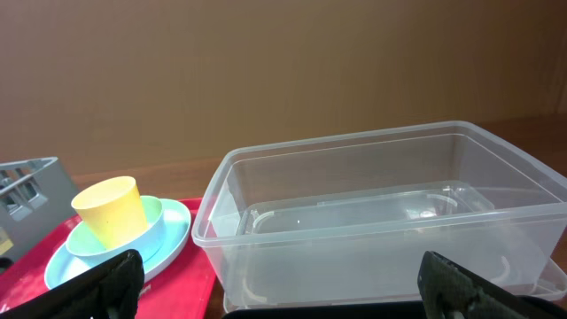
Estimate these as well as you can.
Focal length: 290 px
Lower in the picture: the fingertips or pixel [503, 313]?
Pixel [503, 313]
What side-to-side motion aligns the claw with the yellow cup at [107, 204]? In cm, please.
20.5 centimeters to the left
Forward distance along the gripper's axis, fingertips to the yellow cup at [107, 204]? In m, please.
0.209 meters
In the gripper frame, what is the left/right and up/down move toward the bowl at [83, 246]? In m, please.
0.244 meters to the left; 0.173 meters down
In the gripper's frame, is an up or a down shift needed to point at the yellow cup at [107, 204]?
Down
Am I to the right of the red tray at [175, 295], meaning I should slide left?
Yes
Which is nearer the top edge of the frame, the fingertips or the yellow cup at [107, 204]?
The yellow cup at [107, 204]
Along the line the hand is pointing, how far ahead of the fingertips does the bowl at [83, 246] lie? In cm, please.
20.0 centimeters
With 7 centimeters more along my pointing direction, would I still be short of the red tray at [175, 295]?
Yes
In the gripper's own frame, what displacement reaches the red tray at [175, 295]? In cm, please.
11.5 centimeters to the left; 19.3 centimeters down; 14.8 centimeters forward
